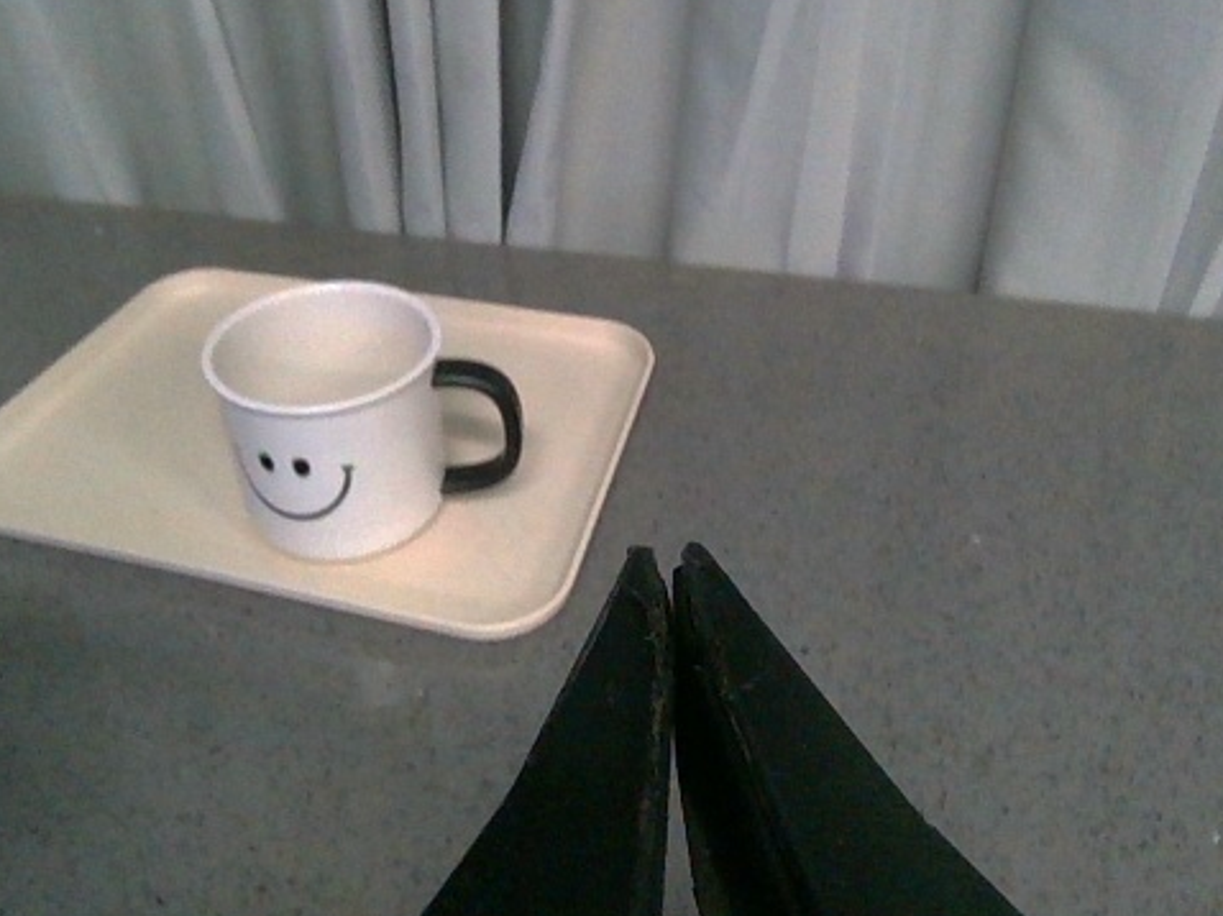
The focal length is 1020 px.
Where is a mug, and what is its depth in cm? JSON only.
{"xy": [326, 372], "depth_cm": 46.6}
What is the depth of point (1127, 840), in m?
0.32
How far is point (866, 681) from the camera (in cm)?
37.6
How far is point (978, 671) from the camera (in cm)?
37.9
